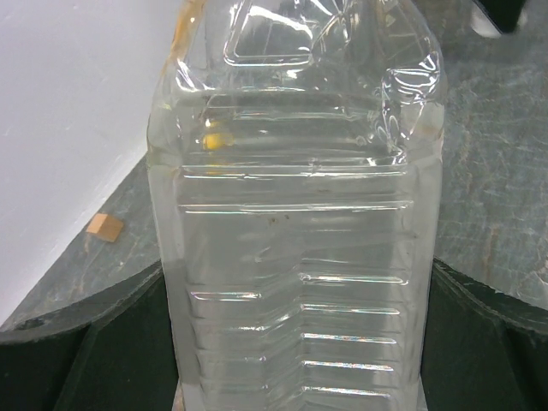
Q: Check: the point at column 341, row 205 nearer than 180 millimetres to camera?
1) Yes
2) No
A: 1
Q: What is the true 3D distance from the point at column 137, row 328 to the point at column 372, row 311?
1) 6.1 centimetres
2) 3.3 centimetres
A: 1
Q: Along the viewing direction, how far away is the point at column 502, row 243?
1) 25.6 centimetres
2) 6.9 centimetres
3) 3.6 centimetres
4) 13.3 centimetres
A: 1
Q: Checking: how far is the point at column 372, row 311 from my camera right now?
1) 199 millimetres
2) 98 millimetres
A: 2
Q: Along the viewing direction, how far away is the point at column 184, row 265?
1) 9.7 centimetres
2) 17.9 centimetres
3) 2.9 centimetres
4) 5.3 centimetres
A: 1
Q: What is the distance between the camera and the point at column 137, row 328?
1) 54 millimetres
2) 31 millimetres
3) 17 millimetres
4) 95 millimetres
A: 4
